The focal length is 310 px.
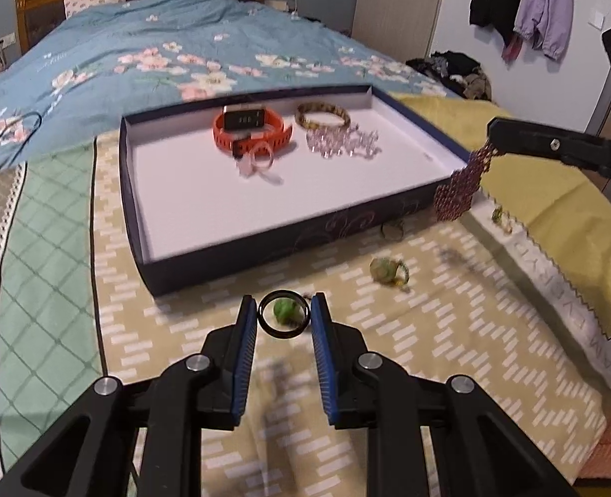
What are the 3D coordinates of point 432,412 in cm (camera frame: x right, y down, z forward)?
(3.4, 4.4, 6.8)

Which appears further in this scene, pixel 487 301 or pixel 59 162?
pixel 59 162

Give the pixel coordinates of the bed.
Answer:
[159, 33]

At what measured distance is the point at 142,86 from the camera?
0.437 m

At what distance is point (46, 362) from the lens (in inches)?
4.60

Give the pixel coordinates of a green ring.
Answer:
(386,271)

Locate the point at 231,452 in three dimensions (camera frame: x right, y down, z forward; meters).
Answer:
(-0.032, 0.094, 0.115)

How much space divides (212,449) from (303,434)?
4.3cm

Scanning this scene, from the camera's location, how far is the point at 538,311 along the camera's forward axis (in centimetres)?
18.8

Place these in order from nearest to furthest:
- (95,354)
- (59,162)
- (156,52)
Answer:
(95,354) < (59,162) < (156,52)

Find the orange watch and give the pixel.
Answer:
(252, 130)

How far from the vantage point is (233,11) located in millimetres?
1308

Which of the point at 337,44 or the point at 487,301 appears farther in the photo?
the point at 337,44

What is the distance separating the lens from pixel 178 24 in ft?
3.479

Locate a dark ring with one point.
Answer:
(283,314)

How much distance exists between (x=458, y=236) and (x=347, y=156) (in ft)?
0.409

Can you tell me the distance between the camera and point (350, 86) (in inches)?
13.37

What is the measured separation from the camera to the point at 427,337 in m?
0.169

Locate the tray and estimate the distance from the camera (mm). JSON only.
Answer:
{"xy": [279, 248], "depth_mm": 182}

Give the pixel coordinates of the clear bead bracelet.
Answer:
(344, 141)

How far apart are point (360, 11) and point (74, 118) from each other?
260.7 cm

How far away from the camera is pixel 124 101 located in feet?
1.340

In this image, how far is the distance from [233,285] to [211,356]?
0.089 meters
